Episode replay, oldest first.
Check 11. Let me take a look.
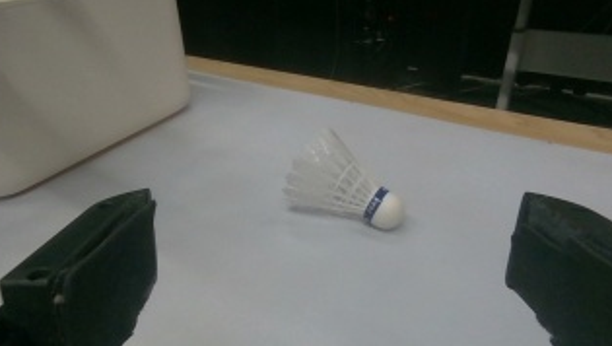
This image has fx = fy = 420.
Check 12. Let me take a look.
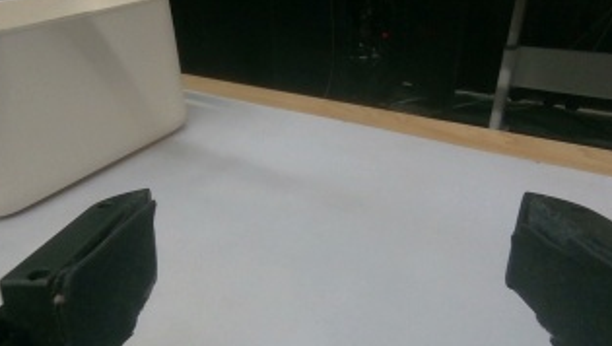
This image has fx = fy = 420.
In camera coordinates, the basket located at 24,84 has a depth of 32.3cm.
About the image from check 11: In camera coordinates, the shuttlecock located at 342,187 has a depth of 29.2cm.
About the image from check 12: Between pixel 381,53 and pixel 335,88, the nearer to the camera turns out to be pixel 335,88.
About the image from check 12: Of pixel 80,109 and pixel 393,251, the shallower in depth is pixel 393,251.
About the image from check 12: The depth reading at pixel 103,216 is 7.9cm.
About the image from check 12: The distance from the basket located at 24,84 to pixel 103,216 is 31.4cm.
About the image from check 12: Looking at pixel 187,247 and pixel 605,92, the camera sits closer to pixel 187,247.
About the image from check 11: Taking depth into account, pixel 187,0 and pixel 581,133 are 150.1cm apart.
